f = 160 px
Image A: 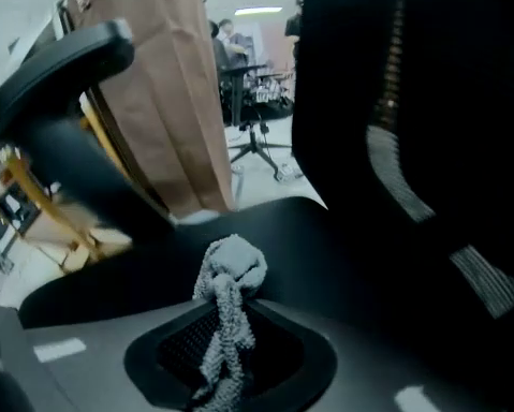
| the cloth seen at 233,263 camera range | 106 millimeters |
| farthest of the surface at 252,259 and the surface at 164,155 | The surface at 164,155 |
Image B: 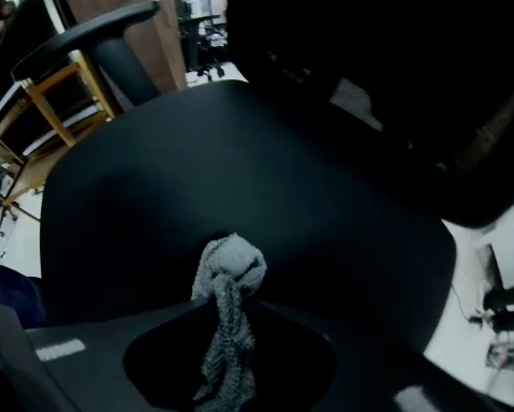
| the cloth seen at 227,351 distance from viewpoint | 76 millimeters |
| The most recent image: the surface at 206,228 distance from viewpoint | 145 millimeters |
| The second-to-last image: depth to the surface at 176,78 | 332 millimeters |
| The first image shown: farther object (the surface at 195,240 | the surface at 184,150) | The surface at 184,150 |
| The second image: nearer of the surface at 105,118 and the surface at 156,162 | The surface at 156,162 |
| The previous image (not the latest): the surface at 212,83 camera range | 451 millimeters |
